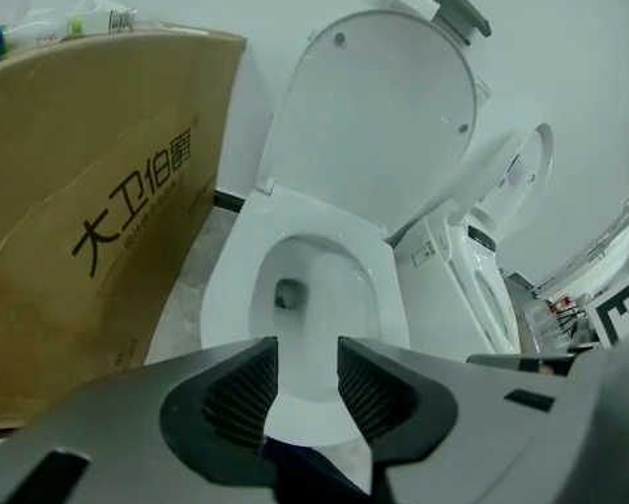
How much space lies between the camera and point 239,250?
0.295 metres

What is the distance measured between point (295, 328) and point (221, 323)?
27.6cm

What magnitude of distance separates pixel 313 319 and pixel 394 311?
8.01 inches

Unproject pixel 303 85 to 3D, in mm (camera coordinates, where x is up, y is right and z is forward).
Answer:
(263, -16, 252)

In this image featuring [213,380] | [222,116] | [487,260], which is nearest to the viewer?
[213,380]

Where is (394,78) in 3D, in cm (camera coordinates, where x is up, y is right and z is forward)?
(27.8, 13.4, 24.2)

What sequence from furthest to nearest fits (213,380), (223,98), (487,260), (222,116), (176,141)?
1. (487,260)
2. (222,116)
3. (223,98)
4. (176,141)
5. (213,380)

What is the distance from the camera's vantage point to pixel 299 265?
1.671 feet

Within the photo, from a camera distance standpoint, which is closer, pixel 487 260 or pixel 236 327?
pixel 236 327

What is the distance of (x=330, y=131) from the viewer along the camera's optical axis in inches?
12.16

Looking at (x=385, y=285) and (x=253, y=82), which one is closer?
(x=385, y=285)

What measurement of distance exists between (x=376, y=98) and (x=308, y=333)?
19.91 inches

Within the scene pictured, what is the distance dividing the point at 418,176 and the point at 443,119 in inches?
4.83

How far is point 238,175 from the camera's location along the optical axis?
0.714 m

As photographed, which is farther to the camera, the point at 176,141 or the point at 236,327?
the point at 176,141

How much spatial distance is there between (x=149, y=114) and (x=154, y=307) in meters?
0.471

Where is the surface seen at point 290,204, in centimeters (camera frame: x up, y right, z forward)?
(9.5, -4.8, 38.4)

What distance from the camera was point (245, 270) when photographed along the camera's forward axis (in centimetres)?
28.5

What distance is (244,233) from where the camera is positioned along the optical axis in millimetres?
314

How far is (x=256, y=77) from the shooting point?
1.460ft

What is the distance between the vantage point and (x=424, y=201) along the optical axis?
0.406m

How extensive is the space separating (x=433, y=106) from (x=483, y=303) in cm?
55.8

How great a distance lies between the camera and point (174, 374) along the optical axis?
0.062m
